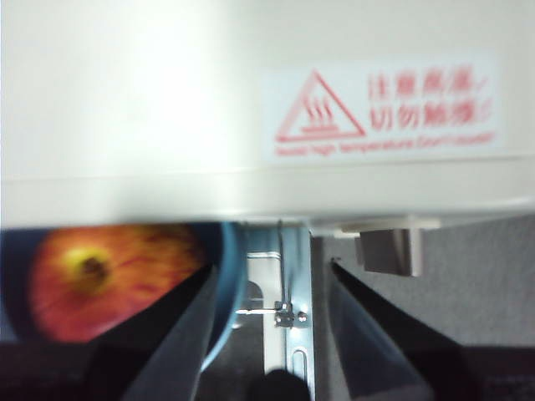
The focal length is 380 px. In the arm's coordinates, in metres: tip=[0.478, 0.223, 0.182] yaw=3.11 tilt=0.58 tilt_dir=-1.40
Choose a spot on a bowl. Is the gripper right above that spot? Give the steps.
Bowl: at (230, 292)
Going straight down, the gripper lands at: (297, 272)
Error right in the picture ≈ -0.024 m
Error up in the picture ≈ -0.010 m
Picture right, in the arm's axes = (cos(yaw), sin(yaw)) = (cos(3.11), sin(3.11)) = (-1.000, 0.032)
Picture up, in the arm's axes = (-sin(yaw), cos(yaw)) = (-0.032, -1.000)
Move = error right × picture right + error up × picture up = -0.024 × (-1.000, 0.032) + (-0.010) × (-0.032, -1.000) = (0.024, 0.009) m
Goal = tip + move = (0.478, 0.223) + (0.024, 0.009) = (0.502, 0.232) m
Distance to move = √(0.024² + 0.009²) = 0.026 m
Lined up (within 0.02 m)? 0.026 ≥ 0.02, so no
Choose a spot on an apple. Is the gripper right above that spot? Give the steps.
Apple: at (109, 280)
Going straight down, the gripper lands at: (297, 272)
Error right in the picture ≈ -0.070 m
Error up in the picture ≈ -0.004 m
Picture right, in the arm's axes = (cos(yaw), sin(yaw)) = (cos(3.11), sin(3.11)) = (-1.000, 0.032)
Picture up, in the arm's axes = (-sin(yaw), cos(yaw)) = (-0.032, -1.000)
Move = error right × picture right + error up × picture up = -0.070 × (-1.000, 0.032) + (-0.004) × (-0.032, -1.000) = (0.070, 0.002) m
Goal = tip + move = (0.478, 0.223) + (0.070, 0.002) = (0.548, 0.225) m
Distance to move = √(0.070² + 0.002²) = 0.070 m
Lined up (within 0.02 m)? 0.070 ≥ 0.02, so no
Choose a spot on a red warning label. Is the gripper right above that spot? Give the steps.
Red warning label: at (384, 113)
Going straight down, the gripper lands at: (297, 272)
Error right in the picture ≈ 0.033 m
Error up in the picture ≈ 0.038 m
Picture right, in the arm's axes = (cos(yaw), sin(yaw)) = (cos(3.11), sin(3.11)) = (-1.000, 0.032)
Picture up, in the arm's axes = (-sin(yaw), cos(yaw)) = (-0.032, -1.000)
Move = error right × picture right + error up × picture up = 0.033 × (-1.000, 0.032) + 0.038 × (-0.032, -1.000) = (-0.034, -0.037) m
Goal = tip + move = (0.478, 0.223) + (-0.034, -0.037) = (0.444, 0.186) m
Distance to move = √((-0.034)² + (-0.037)²) = 0.050 m
Lined up (within 0.02 m)? 0.050 ≥ 0.02, so no
